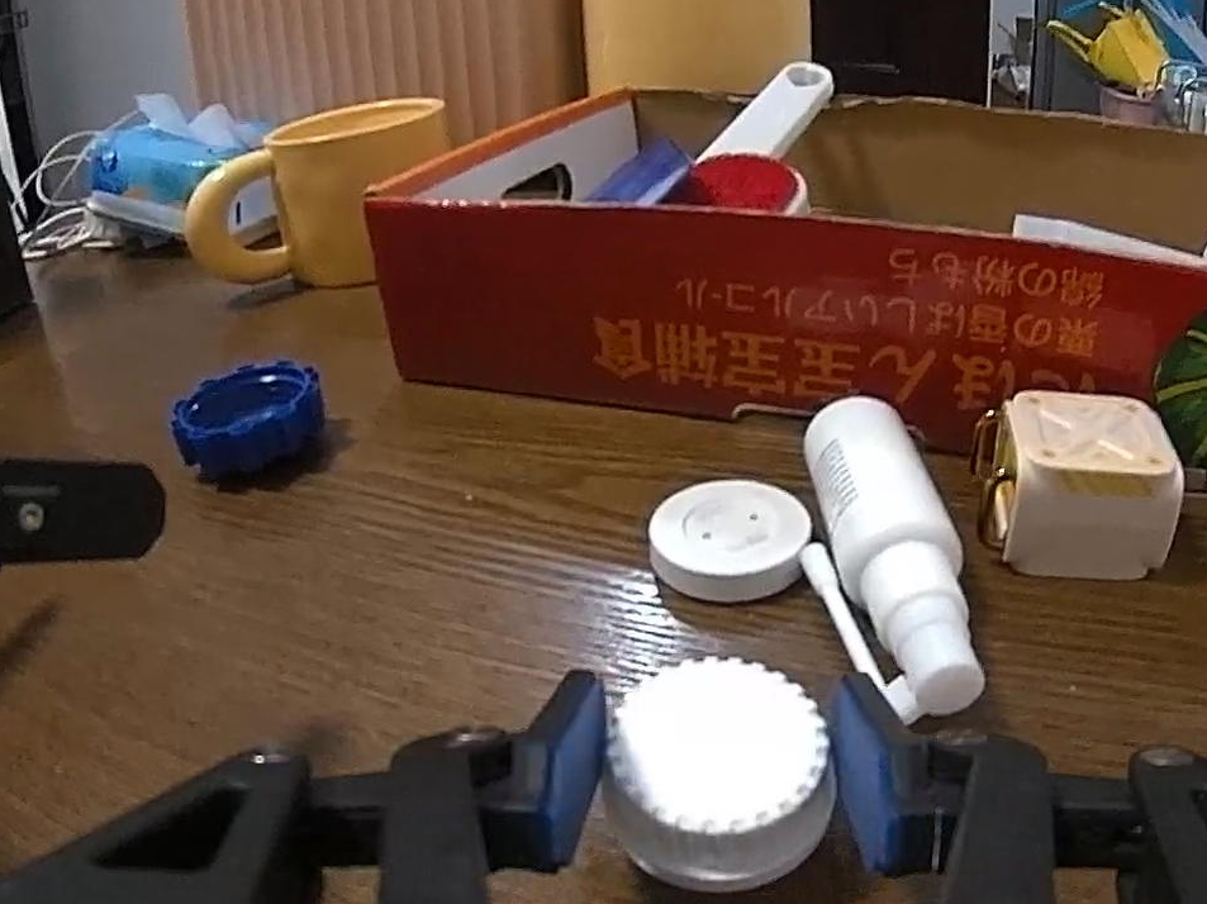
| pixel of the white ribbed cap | (717, 771) |
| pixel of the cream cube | (1091, 496) |
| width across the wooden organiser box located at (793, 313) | not in this picture |
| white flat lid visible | yes |
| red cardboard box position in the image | (882, 332) |
